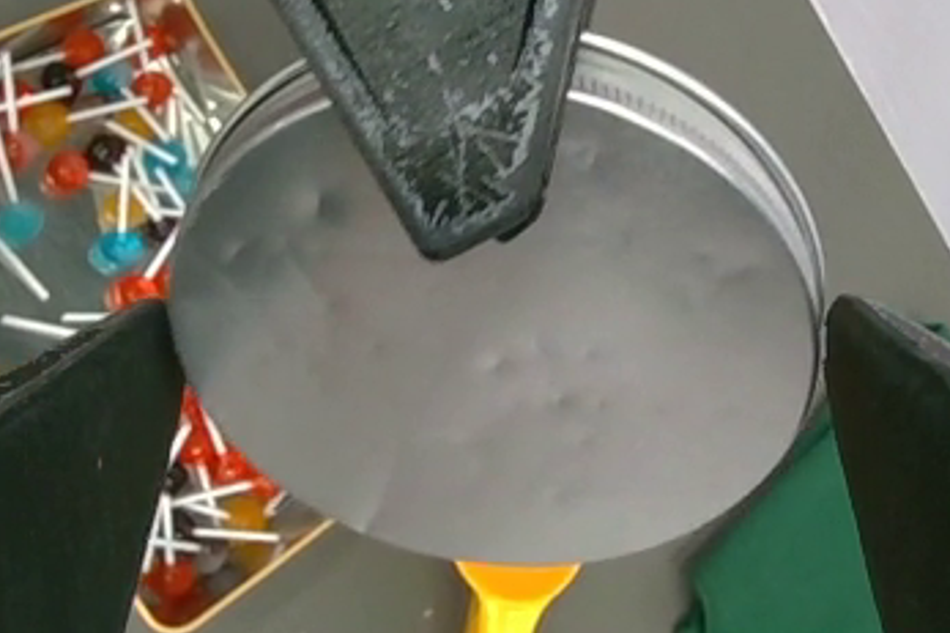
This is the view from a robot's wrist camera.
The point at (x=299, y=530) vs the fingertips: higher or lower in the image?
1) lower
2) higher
1
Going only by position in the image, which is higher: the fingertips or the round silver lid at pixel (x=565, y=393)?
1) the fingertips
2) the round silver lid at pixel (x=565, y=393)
1
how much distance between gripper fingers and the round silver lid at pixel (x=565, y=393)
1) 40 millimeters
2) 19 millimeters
2
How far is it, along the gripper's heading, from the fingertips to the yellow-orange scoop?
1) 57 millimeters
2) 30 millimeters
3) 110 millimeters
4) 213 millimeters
1
